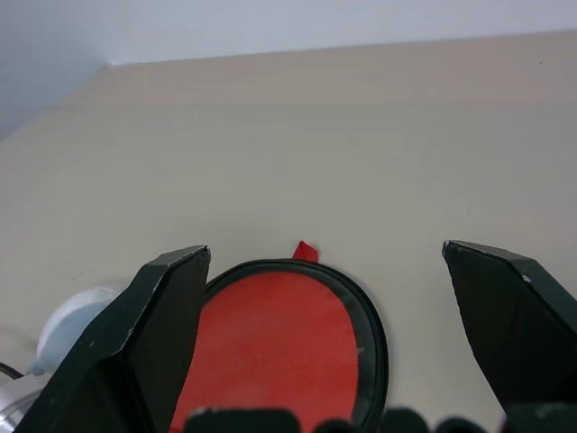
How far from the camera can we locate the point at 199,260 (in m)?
0.10

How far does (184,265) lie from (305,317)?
214 millimetres

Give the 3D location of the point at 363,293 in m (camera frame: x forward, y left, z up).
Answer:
(0.286, -0.064, -0.062)

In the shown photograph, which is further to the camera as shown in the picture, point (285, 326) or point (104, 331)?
point (285, 326)

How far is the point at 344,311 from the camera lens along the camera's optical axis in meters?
0.28

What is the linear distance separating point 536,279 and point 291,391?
0.21m

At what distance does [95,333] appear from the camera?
2.39 inches

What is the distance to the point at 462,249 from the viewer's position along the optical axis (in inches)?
3.65

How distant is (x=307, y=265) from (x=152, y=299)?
0.821 feet

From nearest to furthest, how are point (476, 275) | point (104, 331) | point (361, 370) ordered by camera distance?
point (104, 331), point (476, 275), point (361, 370)

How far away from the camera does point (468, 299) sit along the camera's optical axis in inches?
3.54

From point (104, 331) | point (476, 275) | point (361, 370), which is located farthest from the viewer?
point (361, 370)

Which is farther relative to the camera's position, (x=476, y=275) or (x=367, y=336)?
(x=367, y=336)

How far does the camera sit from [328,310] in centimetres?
28.0

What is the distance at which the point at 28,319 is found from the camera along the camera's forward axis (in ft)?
1.19

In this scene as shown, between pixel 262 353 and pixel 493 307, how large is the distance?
21.9 centimetres

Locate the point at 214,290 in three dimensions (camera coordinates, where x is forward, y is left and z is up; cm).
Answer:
(31.9, 6.3, -6.7)

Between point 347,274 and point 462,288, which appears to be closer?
point 462,288

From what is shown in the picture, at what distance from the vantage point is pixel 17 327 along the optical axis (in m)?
0.36

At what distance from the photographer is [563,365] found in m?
0.06

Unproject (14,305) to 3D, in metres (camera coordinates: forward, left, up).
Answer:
(0.378, 0.290, -0.096)

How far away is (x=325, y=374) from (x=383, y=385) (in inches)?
1.55

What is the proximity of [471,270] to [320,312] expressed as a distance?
20.3cm
